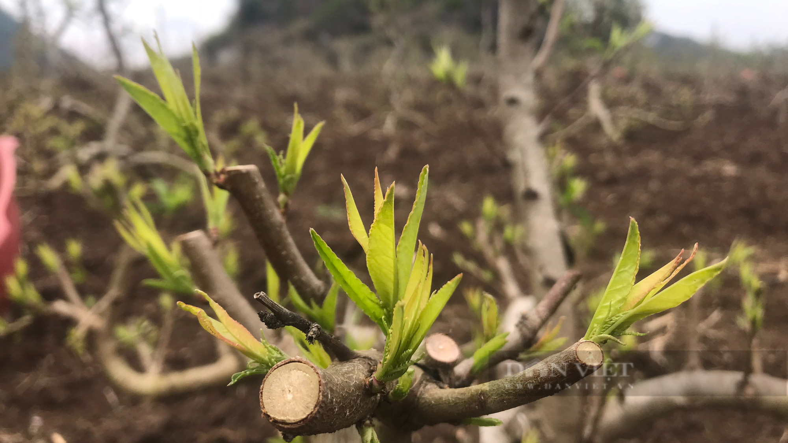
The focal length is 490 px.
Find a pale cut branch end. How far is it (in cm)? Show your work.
Position in the image: (316, 395)
Edge pixels: (260, 401), (378, 395)
Span in the image = √((378 − 260)² + (401 − 395)²) = 118 px
Real span ≈ 4.0 cm
Distance = focal length × real span ÷ span in the image = 490 × 4.0 ÷ 118 = 16.6 cm
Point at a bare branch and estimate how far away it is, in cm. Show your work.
Position in the image: (506, 388)
Edge pixels: (410, 416), (603, 358)
Span in the image = √((603 − 410)² + (416 − 358)²) = 202 px
Real span ≈ 7.8 cm
Distance = focal length × real span ÷ span in the image = 490 × 7.8 ÷ 202 = 18.9 cm
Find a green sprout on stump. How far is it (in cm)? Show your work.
Position in the image: (391, 277)
Edge pixels: (376, 169), (406, 371)
Span in the image = √((406 − 376)² + (371 − 169)²) = 204 px
Real span ≈ 7.6 cm
Distance = focal length × real span ÷ span in the image = 490 × 7.6 ÷ 204 = 18.3 cm
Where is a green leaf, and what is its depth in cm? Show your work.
Position in the image: (410, 233)
Edge pixels: (398, 296), (426, 165)
Span in the image = √((426 − 398)² + (296 − 165)²) = 134 px
Real span ≈ 4.9 cm
Distance = focal length × real span ÷ span in the image = 490 × 4.9 ÷ 134 = 17.9 cm
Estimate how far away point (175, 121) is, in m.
0.24
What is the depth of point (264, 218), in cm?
25.2
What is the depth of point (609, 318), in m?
0.18
